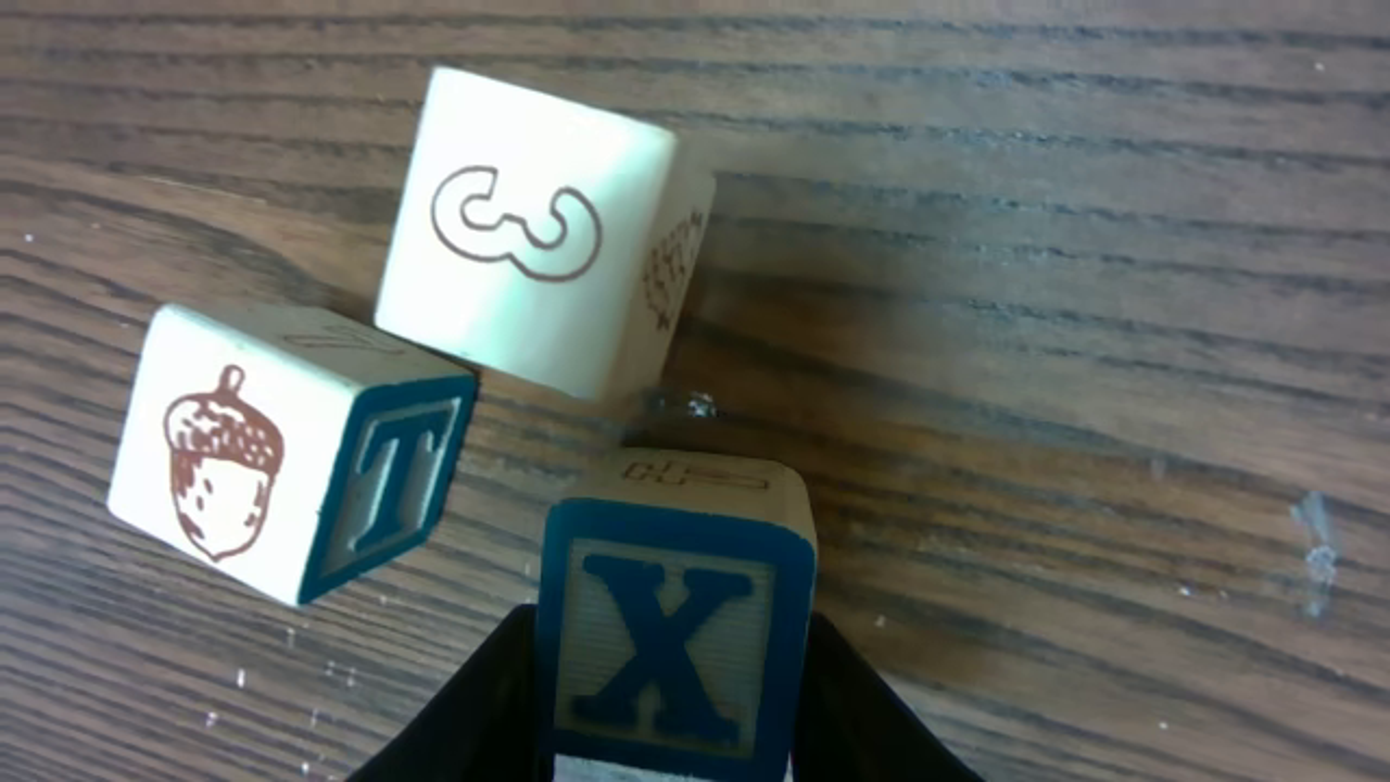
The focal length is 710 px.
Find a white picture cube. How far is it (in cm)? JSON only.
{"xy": [678, 561], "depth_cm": 7.6}
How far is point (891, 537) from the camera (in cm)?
10.3
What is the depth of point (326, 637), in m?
0.122
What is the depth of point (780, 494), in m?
0.087
